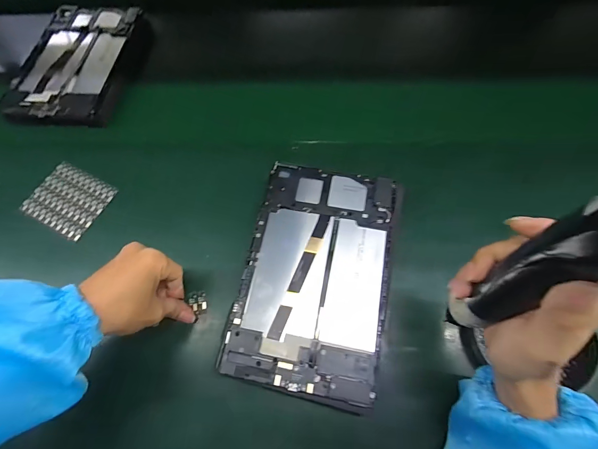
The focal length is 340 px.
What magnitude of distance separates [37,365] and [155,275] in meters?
0.105

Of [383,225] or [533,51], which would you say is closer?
[383,225]

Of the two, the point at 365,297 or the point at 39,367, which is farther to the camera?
the point at 365,297

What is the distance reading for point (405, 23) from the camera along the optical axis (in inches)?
29.63

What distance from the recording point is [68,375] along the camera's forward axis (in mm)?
247

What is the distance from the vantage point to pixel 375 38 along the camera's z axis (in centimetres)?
78.9

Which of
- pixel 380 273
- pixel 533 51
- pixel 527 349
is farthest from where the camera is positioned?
pixel 533 51

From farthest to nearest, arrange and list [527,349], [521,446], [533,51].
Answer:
1. [533,51]
2. [521,446]
3. [527,349]

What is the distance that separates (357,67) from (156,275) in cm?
73.3

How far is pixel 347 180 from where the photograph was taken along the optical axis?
0.400 meters

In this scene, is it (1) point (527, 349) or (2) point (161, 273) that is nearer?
(1) point (527, 349)

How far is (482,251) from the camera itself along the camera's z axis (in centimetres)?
23.8

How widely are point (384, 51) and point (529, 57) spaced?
0.300m

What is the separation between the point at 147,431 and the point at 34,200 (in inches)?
12.44

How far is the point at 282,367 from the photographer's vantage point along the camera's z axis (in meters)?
0.319

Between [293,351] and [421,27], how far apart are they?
754 mm

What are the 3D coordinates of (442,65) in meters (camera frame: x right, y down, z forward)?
(0.321, -0.357, 0.751)

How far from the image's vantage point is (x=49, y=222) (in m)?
0.417

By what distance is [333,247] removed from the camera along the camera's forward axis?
364mm

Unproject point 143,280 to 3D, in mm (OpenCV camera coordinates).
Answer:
(-140, 50, 302)

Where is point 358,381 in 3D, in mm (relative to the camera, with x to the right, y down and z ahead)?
(56, 146, 312)

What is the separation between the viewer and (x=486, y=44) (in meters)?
0.686

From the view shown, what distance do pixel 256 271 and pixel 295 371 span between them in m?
0.108
